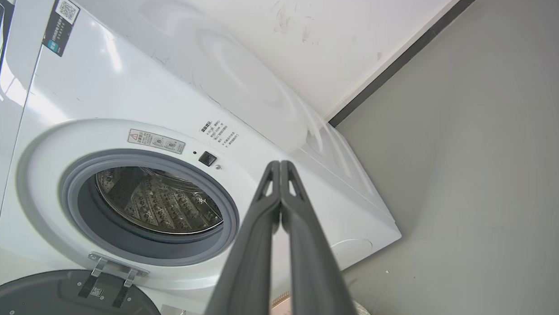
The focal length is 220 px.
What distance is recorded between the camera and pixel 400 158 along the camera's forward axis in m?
0.664

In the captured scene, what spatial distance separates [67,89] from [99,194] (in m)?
0.309

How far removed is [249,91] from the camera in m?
0.431

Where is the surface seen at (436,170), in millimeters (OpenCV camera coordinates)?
(399, 32, 563)

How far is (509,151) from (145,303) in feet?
2.952

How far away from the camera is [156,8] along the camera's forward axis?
373 mm

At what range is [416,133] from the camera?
2.186ft

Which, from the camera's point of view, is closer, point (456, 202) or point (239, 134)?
point (239, 134)

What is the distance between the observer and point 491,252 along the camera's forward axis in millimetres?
397

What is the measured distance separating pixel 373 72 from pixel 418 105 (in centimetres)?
23.9

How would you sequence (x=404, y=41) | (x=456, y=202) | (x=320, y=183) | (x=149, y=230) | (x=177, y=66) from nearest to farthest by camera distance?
(x=177, y=66) → (x=320, y=183) → (x=456, y=202) → (x=149, y=230) → (x=404, y=41)

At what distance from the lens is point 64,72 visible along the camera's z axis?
26.0 centimetres

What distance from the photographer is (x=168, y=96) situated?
0.285 m

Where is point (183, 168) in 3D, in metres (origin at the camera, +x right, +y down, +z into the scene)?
(-0.164, 0.018, 0.378)

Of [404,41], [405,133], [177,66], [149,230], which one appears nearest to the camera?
[177,66]

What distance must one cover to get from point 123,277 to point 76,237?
0.487 feet

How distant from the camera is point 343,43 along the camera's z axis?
81.2 cm

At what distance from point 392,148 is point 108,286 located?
0.846 metres

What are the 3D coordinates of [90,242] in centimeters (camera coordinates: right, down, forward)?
(-42.4, 19.1, 48.2)

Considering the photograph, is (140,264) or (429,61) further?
(429,61)

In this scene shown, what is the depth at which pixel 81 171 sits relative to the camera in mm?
365

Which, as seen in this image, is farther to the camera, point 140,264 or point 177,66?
point 140,264

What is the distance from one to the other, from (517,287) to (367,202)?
0.276 meters
